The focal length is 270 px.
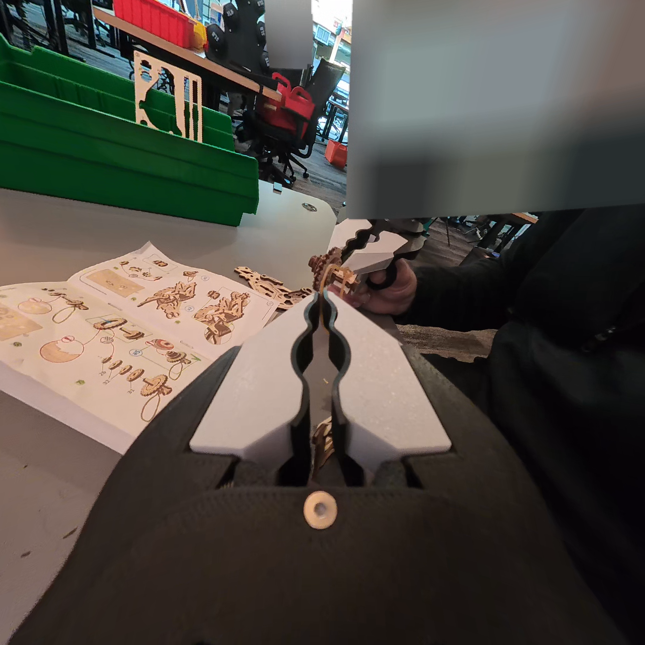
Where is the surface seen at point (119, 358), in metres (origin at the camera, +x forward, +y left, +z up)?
(0.186, 0.140, -0.025)

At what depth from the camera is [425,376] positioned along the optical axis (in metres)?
0.08

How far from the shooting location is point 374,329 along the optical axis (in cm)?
10.4

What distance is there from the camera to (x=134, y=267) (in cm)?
26.9

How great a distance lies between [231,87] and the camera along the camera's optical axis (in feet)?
4.28

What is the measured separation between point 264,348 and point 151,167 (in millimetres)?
341

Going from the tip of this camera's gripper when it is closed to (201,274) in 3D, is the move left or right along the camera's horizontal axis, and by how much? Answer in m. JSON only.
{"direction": "left", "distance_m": 0.126}

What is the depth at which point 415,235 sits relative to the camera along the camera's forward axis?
27.7 cm

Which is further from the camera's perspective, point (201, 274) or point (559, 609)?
point (201, 274)

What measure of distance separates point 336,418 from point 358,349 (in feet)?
0.09

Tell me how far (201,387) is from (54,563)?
0.446ft

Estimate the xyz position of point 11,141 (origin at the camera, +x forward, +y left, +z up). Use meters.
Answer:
(0.261, 0.300, 0.175)

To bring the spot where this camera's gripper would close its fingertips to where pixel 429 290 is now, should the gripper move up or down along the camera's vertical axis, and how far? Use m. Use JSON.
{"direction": "up", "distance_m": 0.026}

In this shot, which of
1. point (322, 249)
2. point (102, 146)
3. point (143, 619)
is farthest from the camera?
point (322, 249)

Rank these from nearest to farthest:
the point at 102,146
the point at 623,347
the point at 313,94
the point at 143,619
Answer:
the point at 143,619 < the point at 623,347 < the point at 102,146 < the point at 313,94

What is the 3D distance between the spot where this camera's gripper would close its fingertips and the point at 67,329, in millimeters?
183

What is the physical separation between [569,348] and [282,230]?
40.9 centimetres

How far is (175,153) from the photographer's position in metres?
0.31

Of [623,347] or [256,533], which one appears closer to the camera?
[256,533]

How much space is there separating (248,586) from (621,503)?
29.0 centimetres

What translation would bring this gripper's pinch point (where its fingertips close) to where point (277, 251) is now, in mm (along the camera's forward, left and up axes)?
(252, 68, 91)

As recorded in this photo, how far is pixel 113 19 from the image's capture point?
1.06 m

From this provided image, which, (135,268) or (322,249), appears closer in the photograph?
(135,268)

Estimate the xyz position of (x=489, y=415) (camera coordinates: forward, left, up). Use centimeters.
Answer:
(31.1, -19.2, -10.7)

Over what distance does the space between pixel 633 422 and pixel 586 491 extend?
6.6cm

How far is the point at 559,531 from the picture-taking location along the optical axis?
0.23 meters

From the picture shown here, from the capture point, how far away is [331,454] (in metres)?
0.21
